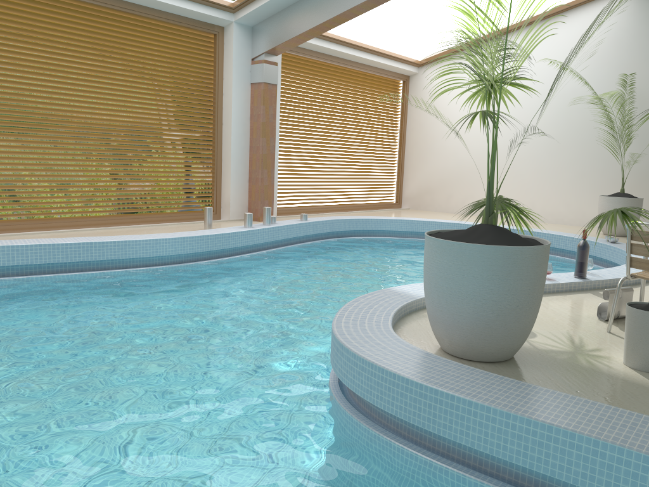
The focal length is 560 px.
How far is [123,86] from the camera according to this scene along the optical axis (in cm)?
788

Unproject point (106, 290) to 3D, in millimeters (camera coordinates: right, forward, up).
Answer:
(-2026, 5216, -438)

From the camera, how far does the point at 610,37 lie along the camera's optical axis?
10018mm

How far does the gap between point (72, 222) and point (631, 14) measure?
9.70 m

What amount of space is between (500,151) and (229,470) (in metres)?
10.4

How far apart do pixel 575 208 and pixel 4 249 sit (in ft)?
31.0

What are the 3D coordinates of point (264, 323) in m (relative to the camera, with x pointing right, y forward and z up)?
(-0.47, 4.41, -0.62)

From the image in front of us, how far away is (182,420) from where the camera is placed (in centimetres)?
273

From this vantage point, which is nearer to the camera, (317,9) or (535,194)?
(317,9)

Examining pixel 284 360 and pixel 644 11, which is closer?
pixel 284 360

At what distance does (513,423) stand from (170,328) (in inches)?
107

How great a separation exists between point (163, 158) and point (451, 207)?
21.3 ft

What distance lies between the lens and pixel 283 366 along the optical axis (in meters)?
3.49

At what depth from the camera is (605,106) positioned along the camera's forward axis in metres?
8.67

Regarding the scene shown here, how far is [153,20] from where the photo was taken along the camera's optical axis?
26.5ft

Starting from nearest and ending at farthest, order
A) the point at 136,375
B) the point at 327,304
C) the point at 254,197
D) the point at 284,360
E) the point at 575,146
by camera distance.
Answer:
the point at 136,375, the point at 284,360, the point at 327,304, the point at 254,197, the point at 575,146

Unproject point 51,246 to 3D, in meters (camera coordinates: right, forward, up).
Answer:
(-2.76, 5.69, -0.04)

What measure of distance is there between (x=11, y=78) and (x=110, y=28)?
1538 mm

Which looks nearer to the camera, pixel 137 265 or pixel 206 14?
pixel 137 265

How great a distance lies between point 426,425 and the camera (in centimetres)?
246

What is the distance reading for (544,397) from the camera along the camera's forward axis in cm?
234

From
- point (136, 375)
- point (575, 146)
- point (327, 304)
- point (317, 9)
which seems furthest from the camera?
point (575, 146)

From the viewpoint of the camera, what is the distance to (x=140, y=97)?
8051 millimetres
